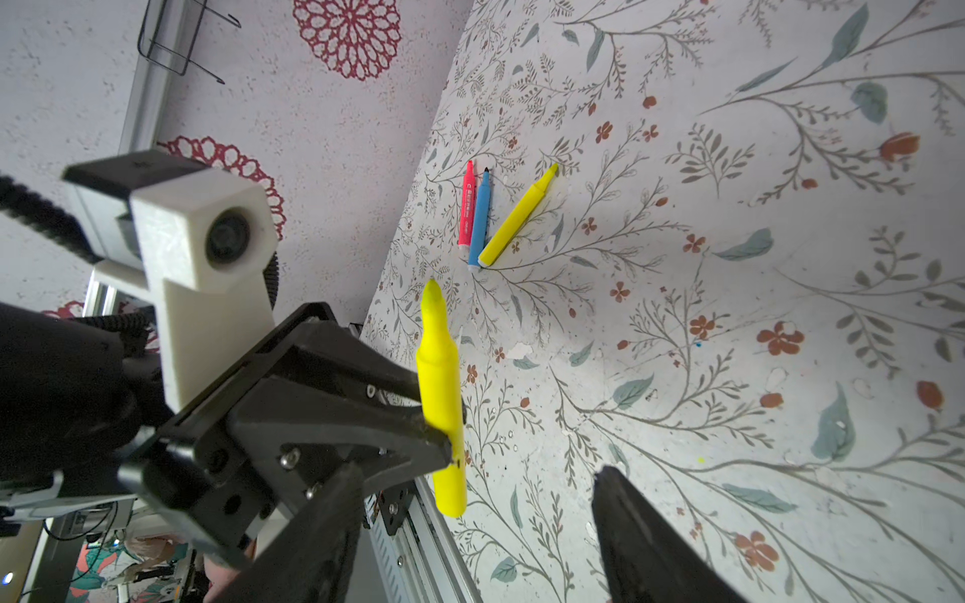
The gripper, to aim squarely at the yellow pen at (534, 195), must move in the image up.
The yellow pen at (534, 195) appears at a camera distance of 327 millimeters.
The gap between the jaw tips and the pink-red pen at (467, 216) is about 351 millimeters.
